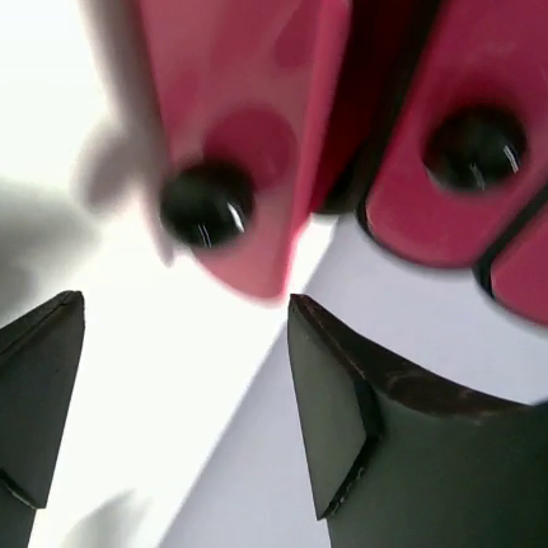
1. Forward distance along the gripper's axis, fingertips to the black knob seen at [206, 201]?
approximately 1.9 centimeters
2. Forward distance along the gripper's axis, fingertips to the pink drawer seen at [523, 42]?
approximately 5.0 centimeters
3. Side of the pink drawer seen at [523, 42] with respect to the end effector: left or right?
right
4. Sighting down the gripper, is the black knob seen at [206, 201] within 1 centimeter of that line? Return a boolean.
false
